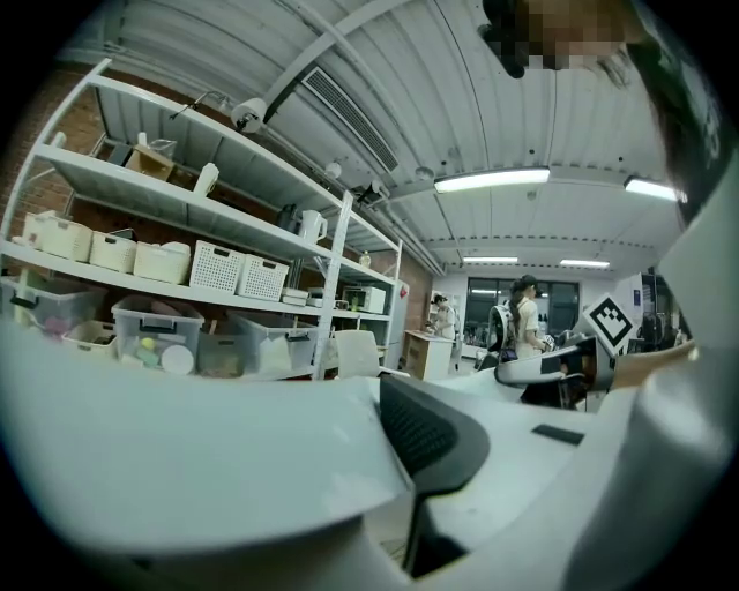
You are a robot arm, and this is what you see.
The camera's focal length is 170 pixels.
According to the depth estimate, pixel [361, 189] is 2.05 meters from the camera.
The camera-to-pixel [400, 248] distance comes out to 2.09 meters.
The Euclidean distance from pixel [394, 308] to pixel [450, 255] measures 3.28 meters.
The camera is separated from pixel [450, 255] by 4.49 meters.
